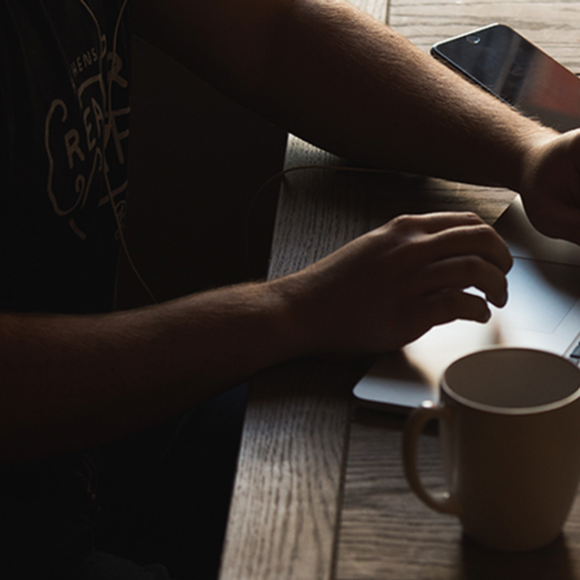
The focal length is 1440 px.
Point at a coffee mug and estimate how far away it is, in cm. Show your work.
Pixel: (505, 447)
Edges: (495, 546), (515, 348)
Apparent size = sqrt((515 - 495)^2 + (546 - 348)^2) = 199 px
True size ≈ 12.4 cm
Depth = focal length * true size / apparent size = 1440 * 12.4 / 199 = 89.7 cm
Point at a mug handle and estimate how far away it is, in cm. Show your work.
Pixel: (413, 457)
Edges: (418, 406), (434, 509)
Apparent size = sqrt((434 - 418)^2 + (509 - 406)^2) = 104 px
True size ≈ 6.4 cm
Depth = focal length * true size / apparent size = 1440 * 6.4 / 104 = 88.6 cm
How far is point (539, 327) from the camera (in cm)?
113.3
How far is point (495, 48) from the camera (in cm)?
164.1
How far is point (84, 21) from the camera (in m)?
1.333
